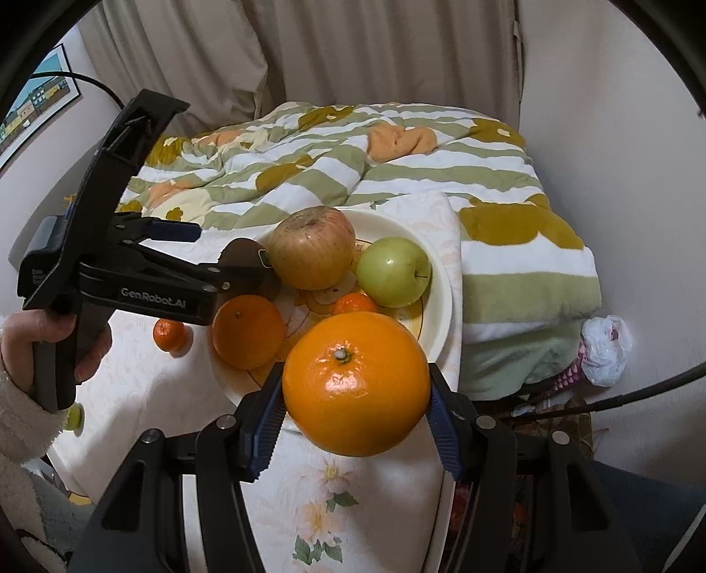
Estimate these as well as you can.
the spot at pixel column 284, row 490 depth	159 millimeters.
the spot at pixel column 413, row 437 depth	164 millimeters.
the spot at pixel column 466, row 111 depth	834 millimeters.
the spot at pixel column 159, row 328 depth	220 millimeters.
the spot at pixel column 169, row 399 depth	210 millimeters.
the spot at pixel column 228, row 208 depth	672 millimeters.
